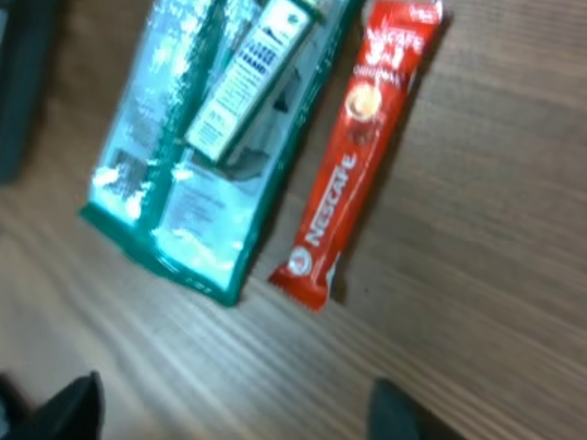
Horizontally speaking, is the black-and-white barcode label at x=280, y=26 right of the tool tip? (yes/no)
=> yes
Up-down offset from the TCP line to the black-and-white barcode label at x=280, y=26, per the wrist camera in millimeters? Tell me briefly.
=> Should be 61 mm up.
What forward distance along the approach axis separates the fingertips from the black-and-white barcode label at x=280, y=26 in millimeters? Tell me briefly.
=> Estimated 171 mm.
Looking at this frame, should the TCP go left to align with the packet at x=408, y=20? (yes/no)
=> no
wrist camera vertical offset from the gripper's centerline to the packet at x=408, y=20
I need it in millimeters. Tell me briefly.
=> Target offset 64 mm up.
